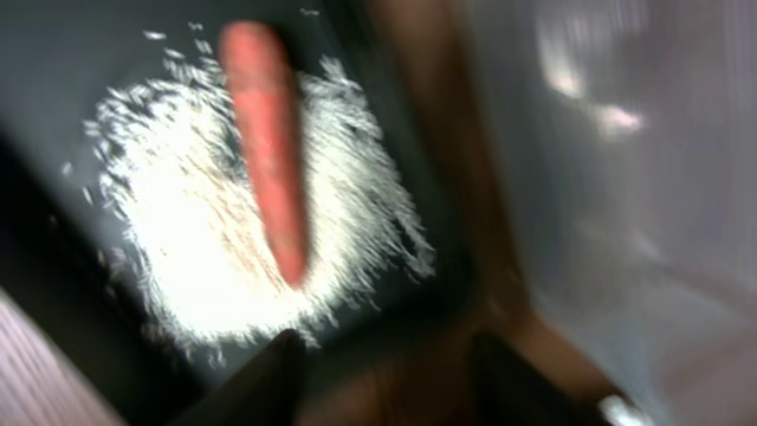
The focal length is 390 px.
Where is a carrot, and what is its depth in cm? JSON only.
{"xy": [253, 55], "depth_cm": 16.8}
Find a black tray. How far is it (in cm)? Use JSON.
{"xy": [75, 51], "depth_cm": 17.6}
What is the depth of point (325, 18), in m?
0.20
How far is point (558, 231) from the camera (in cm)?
27.3
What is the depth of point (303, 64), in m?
0.20
